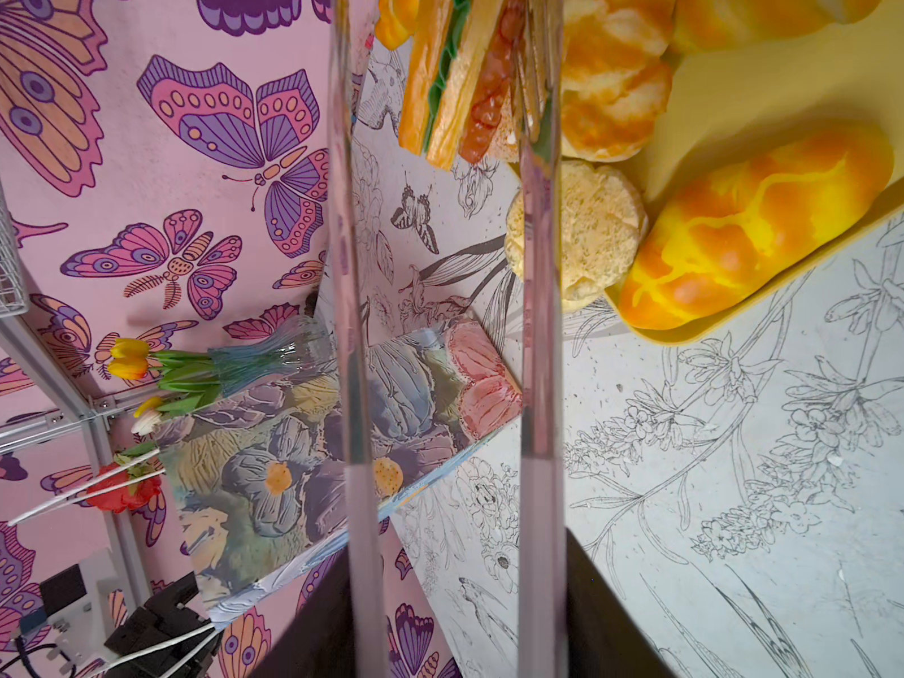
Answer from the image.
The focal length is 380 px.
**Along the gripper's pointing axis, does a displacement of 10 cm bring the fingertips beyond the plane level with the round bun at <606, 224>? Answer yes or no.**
no

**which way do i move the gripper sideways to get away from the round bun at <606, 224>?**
left

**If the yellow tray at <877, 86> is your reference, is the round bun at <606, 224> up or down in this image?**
down

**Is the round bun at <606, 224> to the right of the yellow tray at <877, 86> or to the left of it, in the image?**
left

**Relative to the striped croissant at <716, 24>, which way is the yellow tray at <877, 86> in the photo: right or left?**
right

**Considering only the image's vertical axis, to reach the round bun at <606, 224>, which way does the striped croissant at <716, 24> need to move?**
down

